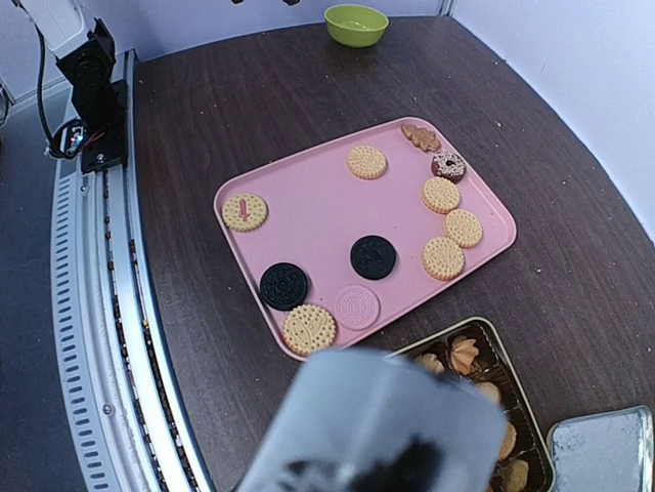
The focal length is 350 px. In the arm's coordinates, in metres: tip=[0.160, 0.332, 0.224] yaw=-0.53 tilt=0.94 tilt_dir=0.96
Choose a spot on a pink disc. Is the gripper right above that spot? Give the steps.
Pink disc: pixel (358, 304)
Going straight down, the gripper lands at: (314, 428)
Gap right in the image ~ 0.042 m
Gap up in the image ~ 0.115 m
Image right, in the arm's axes = (cos(yaw), sin(yaw)) = (cos(-0.53), sin(-0.53)) = (0.863, -0.506)
Image up, in the arm's axes = (-sin(yaw), cos(yaw)) = (0.506, 0.863)
Move = gap right * image right + gap up * image up = 0.042 * (0.863, -0.506) + 0.115 * (0.506, 0.863) = (0.094, 0.078) m
Target = tip + move = (0.160, 0.332) + (0.094, 0.078) = (0.254, 0.410) m
Distance to move = sqrt(0.094**2 + 0.078**2) = 0.122 m
Lined up (within 0.02 m)? 0.122 >= 0.02, so no
